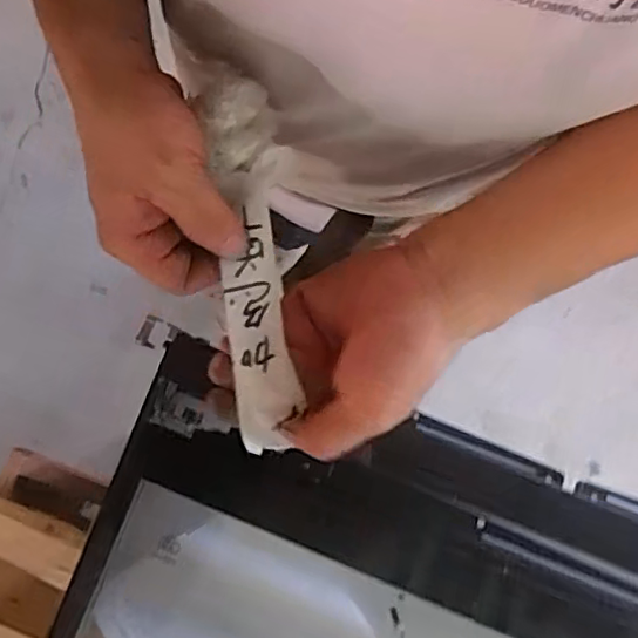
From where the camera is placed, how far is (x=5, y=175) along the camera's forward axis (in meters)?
1.472

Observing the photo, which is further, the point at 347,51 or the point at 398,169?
the point at 398,169

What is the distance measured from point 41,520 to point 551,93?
3.855ft

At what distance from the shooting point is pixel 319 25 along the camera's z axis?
0.311 metres

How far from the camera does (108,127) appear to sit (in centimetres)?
31.9

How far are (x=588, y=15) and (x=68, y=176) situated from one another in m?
1.431

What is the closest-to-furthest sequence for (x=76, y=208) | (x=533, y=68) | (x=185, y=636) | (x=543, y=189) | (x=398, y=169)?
(x=533, y=68)
(x=543, y=189)
(x=398, y=169)
(x=185, y=636)
(x=76, y=208)

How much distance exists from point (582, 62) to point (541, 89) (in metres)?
0.024

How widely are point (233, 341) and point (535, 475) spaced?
36.1 centimetres

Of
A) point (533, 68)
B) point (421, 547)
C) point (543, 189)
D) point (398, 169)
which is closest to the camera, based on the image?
point (533, 68)

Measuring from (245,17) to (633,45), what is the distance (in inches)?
6.79

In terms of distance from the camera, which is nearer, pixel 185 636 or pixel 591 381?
pixel 185 636

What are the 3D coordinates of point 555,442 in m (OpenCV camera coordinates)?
(0.490, 0.255, 1.518)

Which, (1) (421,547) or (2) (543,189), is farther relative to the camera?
(1) (421,547)

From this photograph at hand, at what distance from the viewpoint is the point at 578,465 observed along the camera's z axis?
1.495 m

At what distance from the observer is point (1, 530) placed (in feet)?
3.727

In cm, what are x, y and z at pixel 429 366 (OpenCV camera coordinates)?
(5.4, 2.3, 35.1)

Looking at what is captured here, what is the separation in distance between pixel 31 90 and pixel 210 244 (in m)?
1.404

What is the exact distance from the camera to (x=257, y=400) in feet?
1.225

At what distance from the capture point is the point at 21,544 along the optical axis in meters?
1.128

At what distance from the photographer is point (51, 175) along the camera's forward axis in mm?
1492

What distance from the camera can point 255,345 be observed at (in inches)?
14.80

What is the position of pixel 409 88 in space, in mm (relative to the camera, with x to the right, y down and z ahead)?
(45, -114, 334)
